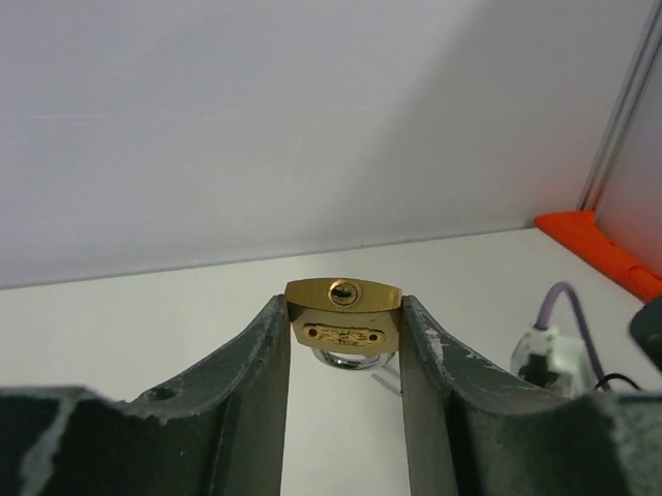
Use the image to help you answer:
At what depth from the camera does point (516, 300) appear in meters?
0.684

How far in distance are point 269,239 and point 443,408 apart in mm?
701

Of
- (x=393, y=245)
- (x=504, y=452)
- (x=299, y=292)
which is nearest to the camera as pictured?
(x=504, y=452)

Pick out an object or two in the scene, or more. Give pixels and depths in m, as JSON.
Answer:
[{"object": "brass padlock", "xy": [341, 333], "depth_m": 0.142}]

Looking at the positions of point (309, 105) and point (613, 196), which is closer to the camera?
point (309, 105)

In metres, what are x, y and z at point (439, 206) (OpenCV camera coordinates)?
(0.201, -0.078, 0.822)

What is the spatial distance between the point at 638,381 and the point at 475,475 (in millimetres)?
635

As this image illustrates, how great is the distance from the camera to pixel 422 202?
806 mm

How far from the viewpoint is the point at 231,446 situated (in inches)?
2.62

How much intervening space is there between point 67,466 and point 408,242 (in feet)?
2.686

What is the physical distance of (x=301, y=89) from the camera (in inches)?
25.40

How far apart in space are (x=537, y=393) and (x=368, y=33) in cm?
64.3

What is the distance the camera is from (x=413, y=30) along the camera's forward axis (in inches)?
25.19

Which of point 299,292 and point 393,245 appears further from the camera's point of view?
point 393,245

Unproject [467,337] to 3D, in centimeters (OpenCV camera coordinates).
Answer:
(18.8, 12.3, 60.8)

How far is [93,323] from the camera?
606 mm

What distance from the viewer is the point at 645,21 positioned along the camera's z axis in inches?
28.75

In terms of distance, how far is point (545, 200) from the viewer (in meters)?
0.886
